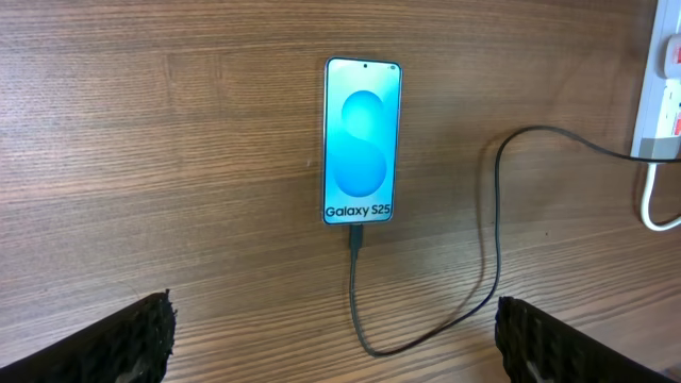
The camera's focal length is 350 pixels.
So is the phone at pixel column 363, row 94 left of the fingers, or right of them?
Right.
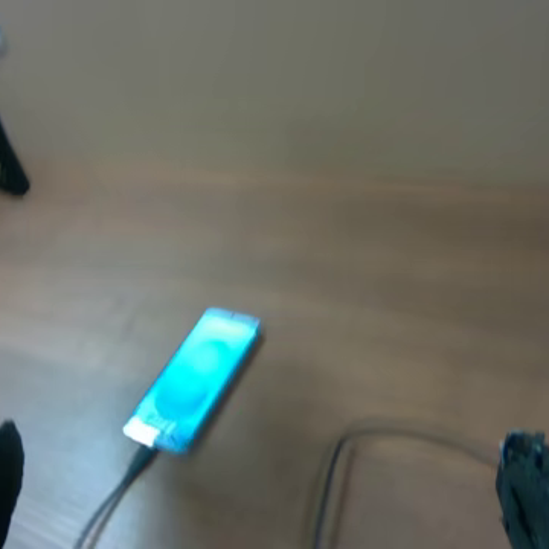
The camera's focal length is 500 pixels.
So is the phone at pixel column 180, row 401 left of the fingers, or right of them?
Left.
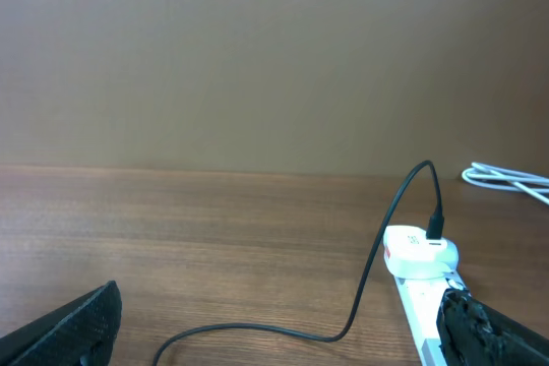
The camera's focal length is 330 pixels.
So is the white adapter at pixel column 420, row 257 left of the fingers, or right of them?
Right.
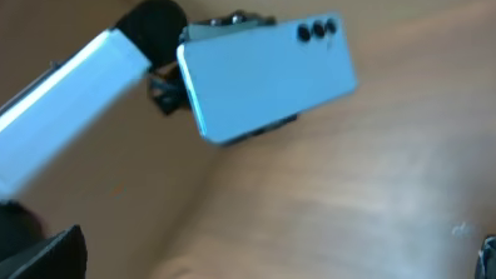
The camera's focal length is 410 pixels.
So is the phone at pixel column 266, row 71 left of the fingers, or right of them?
Left.
